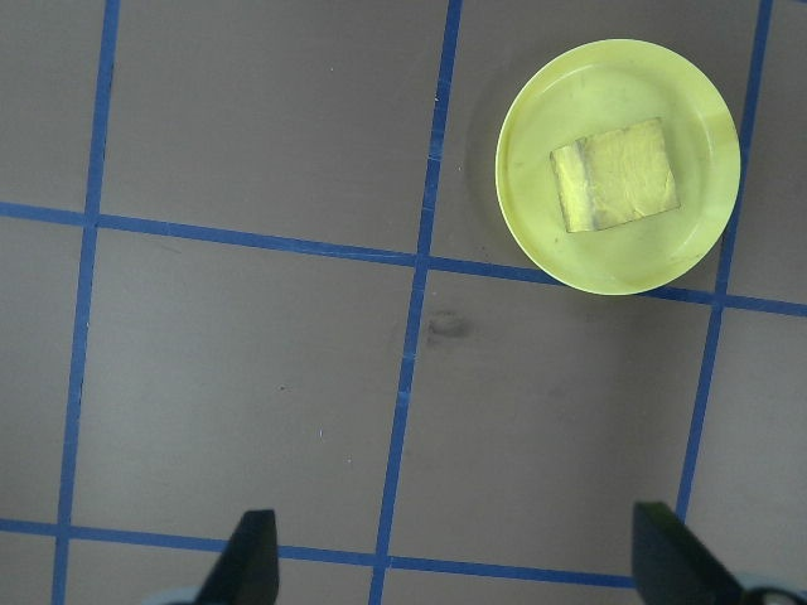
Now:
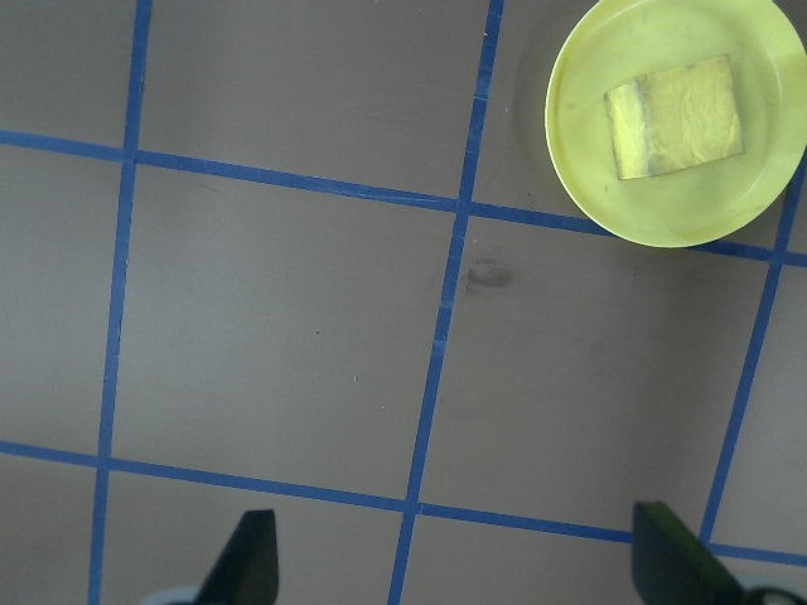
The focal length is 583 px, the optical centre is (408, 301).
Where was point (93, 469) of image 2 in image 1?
[53, 539]
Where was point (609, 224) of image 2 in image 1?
[560, 275]
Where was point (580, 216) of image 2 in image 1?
[533, 267]
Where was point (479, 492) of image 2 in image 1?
[448, 541]
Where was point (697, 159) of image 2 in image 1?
[637, 213]
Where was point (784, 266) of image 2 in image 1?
[725, 308]
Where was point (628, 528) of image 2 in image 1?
[595, 570]
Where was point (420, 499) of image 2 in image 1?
[389, 552]
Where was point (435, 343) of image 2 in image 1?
[399, 394]
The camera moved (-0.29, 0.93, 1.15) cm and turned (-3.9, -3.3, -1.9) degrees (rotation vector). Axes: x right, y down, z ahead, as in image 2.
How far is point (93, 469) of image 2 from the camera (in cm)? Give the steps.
Match in image 1: (53, 539)
Lens distortion: small
Without the rotation = (53, 539) rotated by (3.9, 3.3, 1.9) degrees = (99, 477)
Disparity in y = 477 - 469 = 8 px, too small to triangulate
Estimated depth: about 45.8 cm
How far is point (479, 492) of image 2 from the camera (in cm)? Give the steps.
Match in image 1: (448, 541)
Lens distortion: small
Without the rotation = (448, 541) rotated by (3.9, 3.3, 1.9) degrees = (473, 499)
Disparity in y = 499 - 492 = 7 px, too small to triangulate
Estimated depth: about 46.1 cm
